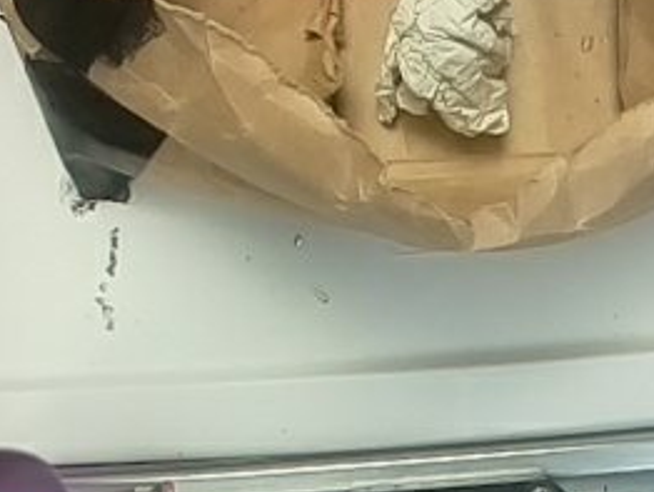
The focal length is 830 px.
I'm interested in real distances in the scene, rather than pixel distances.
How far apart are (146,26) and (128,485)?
0.574ft

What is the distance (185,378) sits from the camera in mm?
293

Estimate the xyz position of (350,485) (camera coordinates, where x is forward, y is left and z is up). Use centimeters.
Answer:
(28.7, -0.8, -8.3)

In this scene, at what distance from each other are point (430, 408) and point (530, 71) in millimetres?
125

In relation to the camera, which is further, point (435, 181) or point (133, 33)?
point (435, 181)

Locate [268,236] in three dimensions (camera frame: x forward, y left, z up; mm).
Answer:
(293, 21, 3)

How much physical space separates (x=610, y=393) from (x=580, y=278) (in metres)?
0.041

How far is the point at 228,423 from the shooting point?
29.1 centimetres

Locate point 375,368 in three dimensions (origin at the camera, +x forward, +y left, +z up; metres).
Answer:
(0.289, -0.017, -0.043)

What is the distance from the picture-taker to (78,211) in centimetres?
29.8

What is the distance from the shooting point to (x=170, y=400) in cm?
29.3

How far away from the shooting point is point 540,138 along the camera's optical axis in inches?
11.42

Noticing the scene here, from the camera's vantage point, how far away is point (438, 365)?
0.288 meters

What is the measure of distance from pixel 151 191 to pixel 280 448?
102 mm

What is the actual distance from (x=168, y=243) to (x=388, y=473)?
0.365 ft

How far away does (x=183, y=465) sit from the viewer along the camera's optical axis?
0.294 meters

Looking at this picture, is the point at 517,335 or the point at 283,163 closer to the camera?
the point at 283,163

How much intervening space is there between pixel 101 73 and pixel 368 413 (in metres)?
0.154

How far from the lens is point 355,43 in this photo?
294 millimetres

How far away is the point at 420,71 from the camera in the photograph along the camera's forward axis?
257 millimetres
